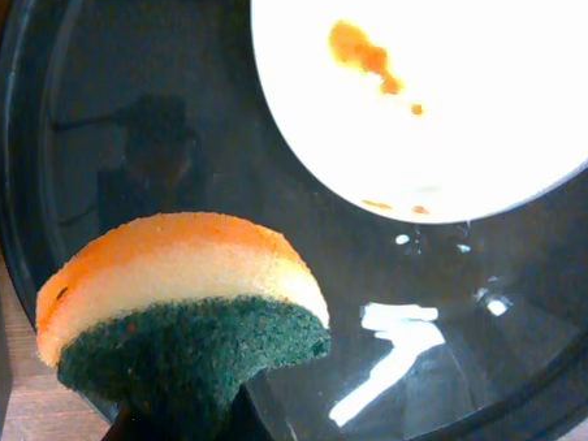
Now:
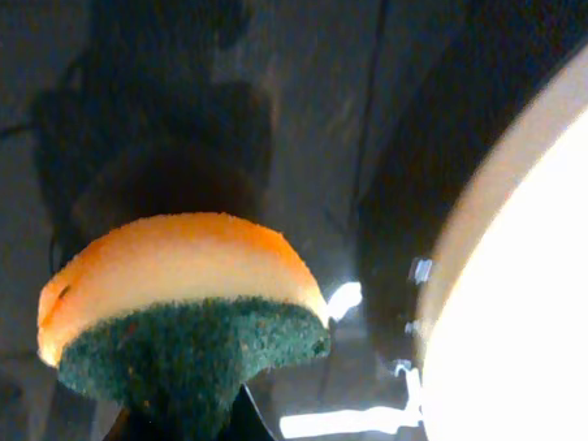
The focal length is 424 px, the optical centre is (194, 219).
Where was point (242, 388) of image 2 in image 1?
on the gripper
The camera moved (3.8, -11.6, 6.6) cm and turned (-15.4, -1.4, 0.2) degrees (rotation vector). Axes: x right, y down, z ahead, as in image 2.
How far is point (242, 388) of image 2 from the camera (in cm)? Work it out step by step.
Match in image 1: it moves with the camera, so can't triangulate
Estimated depth: about 7.6 cm
